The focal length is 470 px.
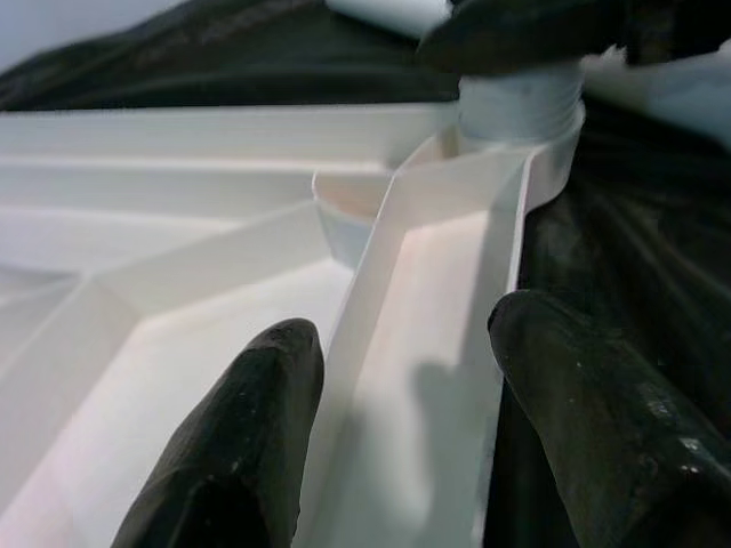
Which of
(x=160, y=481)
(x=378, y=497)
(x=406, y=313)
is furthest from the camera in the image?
(x=406, y=313)

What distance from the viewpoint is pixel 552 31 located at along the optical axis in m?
0.145

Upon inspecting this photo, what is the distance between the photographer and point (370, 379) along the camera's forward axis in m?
0.166

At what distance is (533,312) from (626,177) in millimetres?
165

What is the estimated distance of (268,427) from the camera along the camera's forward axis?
66 millimetres

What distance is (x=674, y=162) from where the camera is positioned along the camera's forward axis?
0.706 feet

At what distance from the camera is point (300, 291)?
0.664 ft

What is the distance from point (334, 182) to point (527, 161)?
3.32 inches

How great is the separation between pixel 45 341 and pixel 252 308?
0.273 feet

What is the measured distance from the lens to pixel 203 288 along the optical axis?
0.217 meters

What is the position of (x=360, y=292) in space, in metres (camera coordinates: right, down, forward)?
(-0.004, 0.007, 0.173)

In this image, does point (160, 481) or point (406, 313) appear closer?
point (160, 481)

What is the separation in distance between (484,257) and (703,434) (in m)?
0.134

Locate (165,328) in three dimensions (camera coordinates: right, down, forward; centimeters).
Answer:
(-9.6, 2.5, 21.8)

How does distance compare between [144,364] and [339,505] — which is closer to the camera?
[339,505]

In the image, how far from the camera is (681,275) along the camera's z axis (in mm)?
180

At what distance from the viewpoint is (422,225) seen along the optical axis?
21.0 cm

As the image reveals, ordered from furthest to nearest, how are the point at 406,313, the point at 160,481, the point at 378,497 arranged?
the point at 406,313 → the point at 378,497 → the point at 160,481

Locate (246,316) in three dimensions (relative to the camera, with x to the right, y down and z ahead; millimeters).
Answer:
(-55, 19, 205)

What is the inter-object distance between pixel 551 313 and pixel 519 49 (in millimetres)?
105

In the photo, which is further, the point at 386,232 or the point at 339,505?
the point at 386,232

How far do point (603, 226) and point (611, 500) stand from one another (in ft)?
0.536

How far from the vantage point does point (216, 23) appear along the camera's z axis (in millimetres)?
438
